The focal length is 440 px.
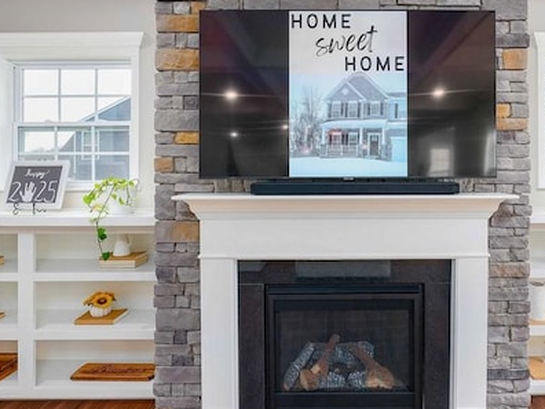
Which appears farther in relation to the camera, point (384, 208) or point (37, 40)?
point (37, 40)

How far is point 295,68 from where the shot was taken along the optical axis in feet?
6.80

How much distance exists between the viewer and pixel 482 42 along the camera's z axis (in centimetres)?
194

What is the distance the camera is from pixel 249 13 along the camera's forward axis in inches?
81.5

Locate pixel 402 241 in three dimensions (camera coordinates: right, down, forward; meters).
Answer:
(0.62, 0.17, 2.03)

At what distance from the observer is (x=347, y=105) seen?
2048 millimetres

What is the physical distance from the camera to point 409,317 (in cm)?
214

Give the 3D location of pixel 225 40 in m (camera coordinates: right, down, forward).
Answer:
(-0.22, -0.78, 2.10)

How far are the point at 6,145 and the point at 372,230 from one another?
251 centimetres

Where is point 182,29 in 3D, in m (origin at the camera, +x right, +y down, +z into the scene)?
(-0.43, -0.86, 2.18)

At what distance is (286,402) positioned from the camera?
7.36 feet

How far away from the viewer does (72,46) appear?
2.96 m

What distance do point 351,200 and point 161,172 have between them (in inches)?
37.5

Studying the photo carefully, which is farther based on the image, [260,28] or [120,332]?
[120,332]

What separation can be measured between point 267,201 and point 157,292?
0.74 meters

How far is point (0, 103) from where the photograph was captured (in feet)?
10.2

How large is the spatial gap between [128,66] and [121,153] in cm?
58

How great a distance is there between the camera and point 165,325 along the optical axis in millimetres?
2297

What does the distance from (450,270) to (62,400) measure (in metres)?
2.25

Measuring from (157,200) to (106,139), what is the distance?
106 centimetres

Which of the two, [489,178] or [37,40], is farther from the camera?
[37,40]
